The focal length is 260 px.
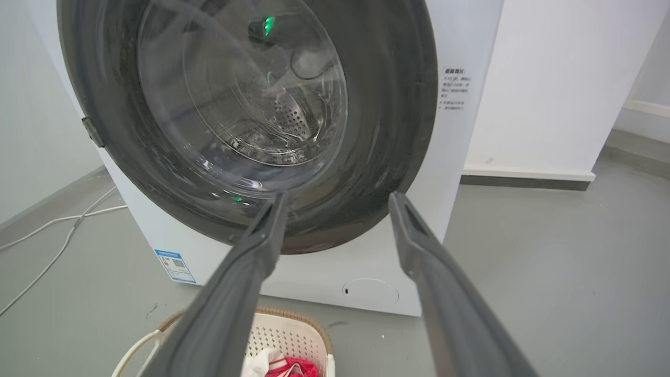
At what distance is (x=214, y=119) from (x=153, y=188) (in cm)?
15.5

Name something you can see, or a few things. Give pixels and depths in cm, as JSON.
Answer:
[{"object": "basket", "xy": [293, 335], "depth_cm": 45.7}]

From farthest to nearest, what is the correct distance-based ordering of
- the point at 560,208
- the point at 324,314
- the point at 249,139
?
1. the point at 560,208
2. the point at 324,314
3. the point at 249,139

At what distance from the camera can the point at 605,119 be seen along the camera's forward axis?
0.786 m

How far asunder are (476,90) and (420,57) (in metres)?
0.093

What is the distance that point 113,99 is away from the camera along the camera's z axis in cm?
36.7

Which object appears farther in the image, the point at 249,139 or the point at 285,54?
the point at 249,139

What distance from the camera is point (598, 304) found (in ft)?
1.806

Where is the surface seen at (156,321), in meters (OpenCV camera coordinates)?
(-0.419, 0.320, 0.597)

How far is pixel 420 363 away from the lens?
19.26 inches

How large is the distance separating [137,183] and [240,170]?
172 millimetres

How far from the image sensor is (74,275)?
728 millimetres

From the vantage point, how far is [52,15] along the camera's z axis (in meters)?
0.333

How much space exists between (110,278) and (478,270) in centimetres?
100.7

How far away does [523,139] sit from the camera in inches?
34.28

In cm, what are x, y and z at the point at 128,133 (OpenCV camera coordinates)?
(-31.7, -8.2, 39.3)

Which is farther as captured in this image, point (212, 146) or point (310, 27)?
point (212, 146)

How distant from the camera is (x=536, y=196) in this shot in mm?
906
